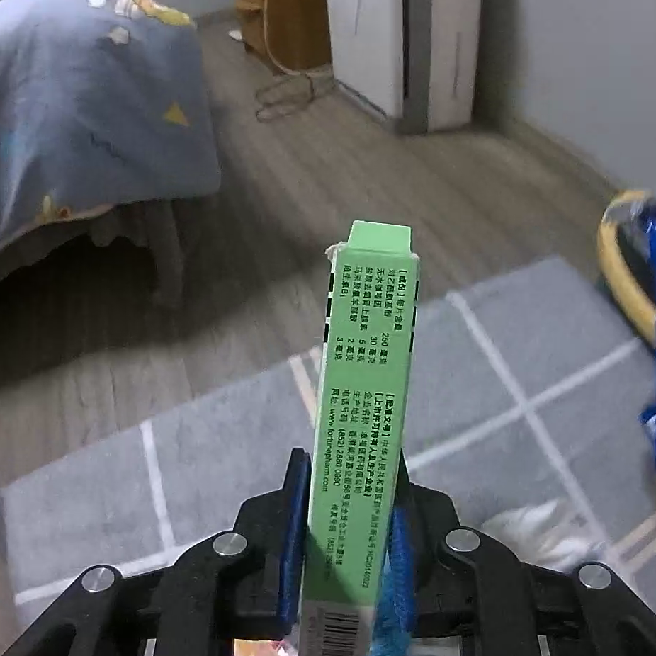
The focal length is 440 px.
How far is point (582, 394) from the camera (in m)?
0.28
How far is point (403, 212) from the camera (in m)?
0.77
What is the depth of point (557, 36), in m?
0.66
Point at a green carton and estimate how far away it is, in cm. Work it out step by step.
Position in the image: (373, 289)
Opposite edges: (313, 462), (397, 470)
Size in pixels = √((397 − 313)² + (470 − 462)²) = 84 px
Real size ≈ 1.8 cm
Depth = focal length × real size ÷ size in pixels = 440 × 1.8 ÷ 84 = 9.4 cm
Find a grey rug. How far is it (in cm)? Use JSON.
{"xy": [530, 378], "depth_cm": 28.9}
